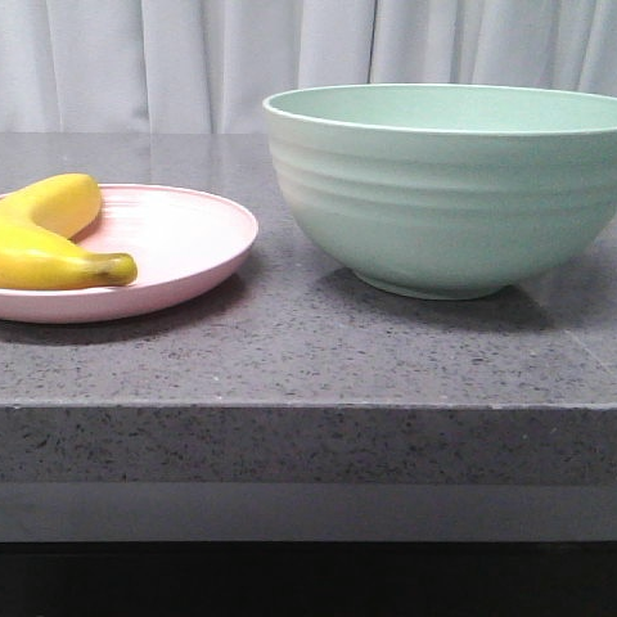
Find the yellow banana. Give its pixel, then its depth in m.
(25, 241), 0.285 m
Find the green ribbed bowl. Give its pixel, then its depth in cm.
(422, 192), 27.0 cm
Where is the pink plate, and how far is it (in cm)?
(184, 238), 42.9 cm
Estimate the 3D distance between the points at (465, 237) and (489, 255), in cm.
1.6
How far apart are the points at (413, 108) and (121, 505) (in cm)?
32.0
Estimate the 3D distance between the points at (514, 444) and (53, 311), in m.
0.204
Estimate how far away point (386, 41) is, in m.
0.788
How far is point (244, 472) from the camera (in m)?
0.264
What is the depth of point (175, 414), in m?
0.254
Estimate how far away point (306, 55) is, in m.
0.802
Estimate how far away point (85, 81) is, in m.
0.812
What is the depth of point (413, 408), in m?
0.251
